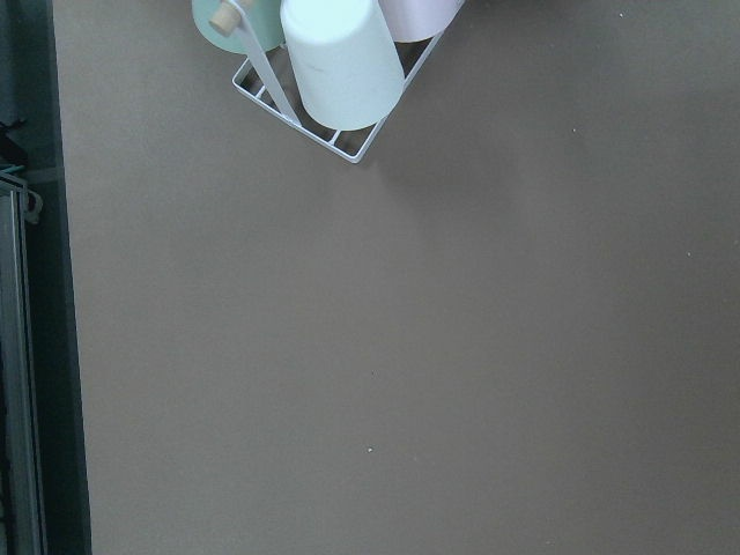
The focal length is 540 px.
[INFO] point (267, 261)/point (374, 42) closer to camera: point (374, 42)
[INFO] point (464, 83) distance to camera (cm): 47
[INFO] camera depth of point (701, 417) (cm): 43
[INFO] lens-to-point (216, 147) distance (cm): 48
[INFO] point (683, 287) camera distance (cm): 44
[INFO] point (194, 214) distance from lens (cm): 48
